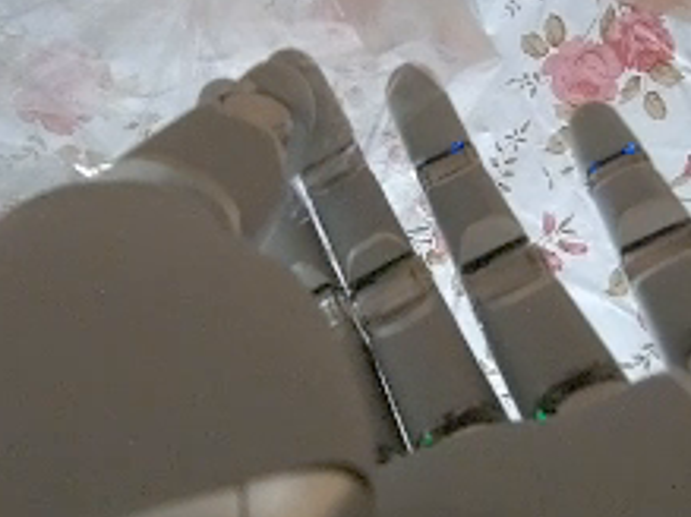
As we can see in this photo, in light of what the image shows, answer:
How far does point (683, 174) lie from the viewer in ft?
1.885

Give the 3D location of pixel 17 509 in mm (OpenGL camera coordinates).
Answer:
(-20, -14, -44)

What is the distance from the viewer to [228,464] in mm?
46

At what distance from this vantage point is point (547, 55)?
57.6cm

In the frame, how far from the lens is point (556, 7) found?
566mm

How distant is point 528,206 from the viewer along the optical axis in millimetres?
605

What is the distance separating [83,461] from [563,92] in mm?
587

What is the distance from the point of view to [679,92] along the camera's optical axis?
0.562m

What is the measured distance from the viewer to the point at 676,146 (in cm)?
57.1

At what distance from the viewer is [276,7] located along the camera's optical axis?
1.970 feet

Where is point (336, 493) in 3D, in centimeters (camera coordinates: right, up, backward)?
(-0.1, -1.5, -4.8)

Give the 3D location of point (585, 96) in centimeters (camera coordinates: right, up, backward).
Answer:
(20.0, 12.4, -57.7)

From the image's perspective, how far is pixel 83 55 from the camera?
25.17 inches
